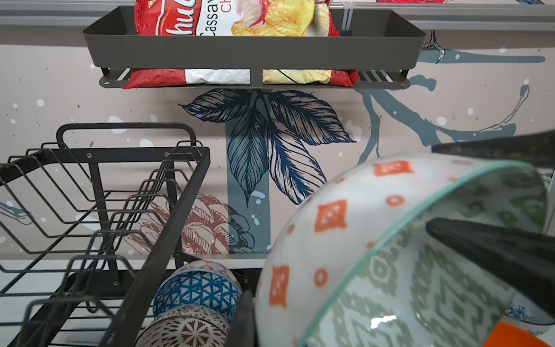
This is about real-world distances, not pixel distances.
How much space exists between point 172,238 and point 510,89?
61.7cm

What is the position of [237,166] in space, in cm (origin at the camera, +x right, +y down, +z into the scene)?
(-8.0, -1.4, 52.1)

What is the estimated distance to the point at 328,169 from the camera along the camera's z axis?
53.7 cm

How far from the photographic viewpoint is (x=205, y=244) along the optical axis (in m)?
0.566

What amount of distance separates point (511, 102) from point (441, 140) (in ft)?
0.432

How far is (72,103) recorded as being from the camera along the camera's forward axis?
1.487 ft

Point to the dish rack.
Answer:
[131,154]

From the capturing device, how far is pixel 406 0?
439mm

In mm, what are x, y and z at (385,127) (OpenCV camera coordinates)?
(206, -84, 515)

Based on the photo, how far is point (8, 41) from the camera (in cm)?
40.7

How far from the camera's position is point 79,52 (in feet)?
1.398

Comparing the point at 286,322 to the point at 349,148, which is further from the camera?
the point at 349,148

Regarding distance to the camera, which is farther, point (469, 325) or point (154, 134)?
point (154, 134)

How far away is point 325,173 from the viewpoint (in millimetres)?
539

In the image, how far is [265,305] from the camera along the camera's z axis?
0.253 ft

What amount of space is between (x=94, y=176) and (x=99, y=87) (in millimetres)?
208

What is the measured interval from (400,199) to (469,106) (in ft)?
1.851

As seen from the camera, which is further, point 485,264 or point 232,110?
point 232,110
